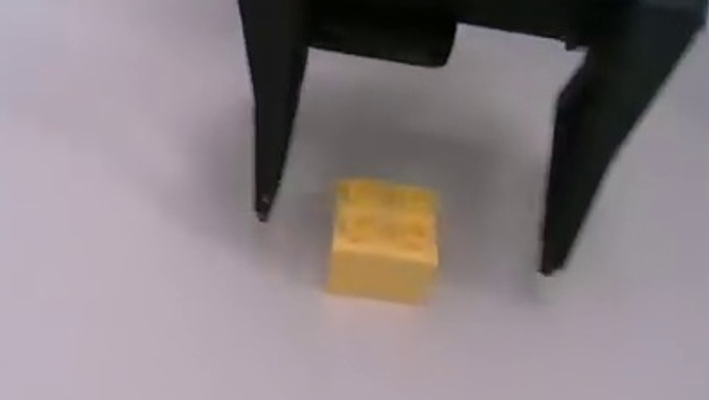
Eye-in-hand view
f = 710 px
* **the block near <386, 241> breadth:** 1.3 in
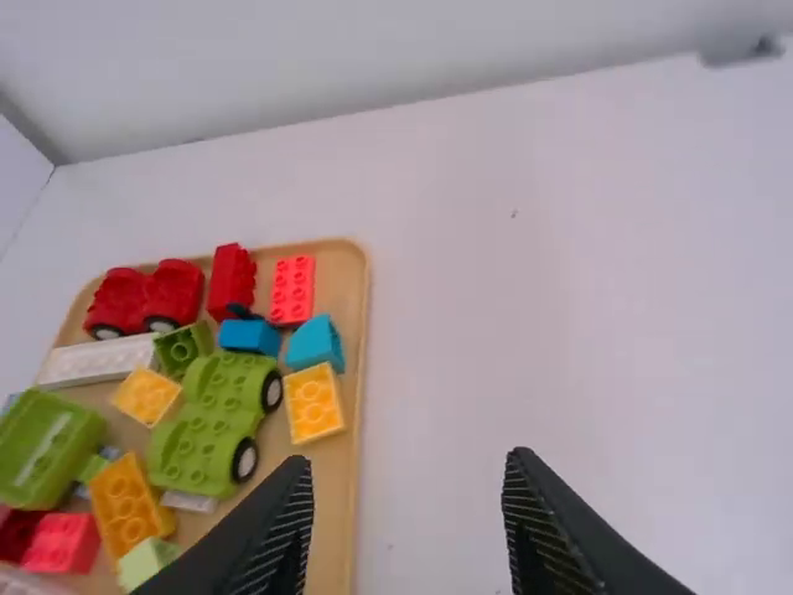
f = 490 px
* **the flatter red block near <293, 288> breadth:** 1.4 in
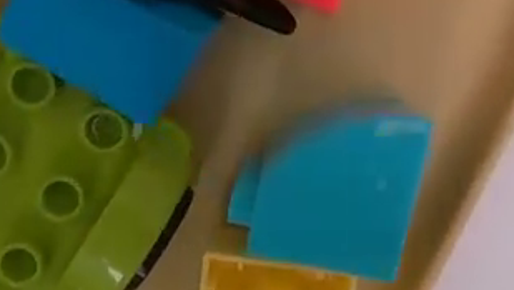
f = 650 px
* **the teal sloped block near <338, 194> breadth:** 1.4 in
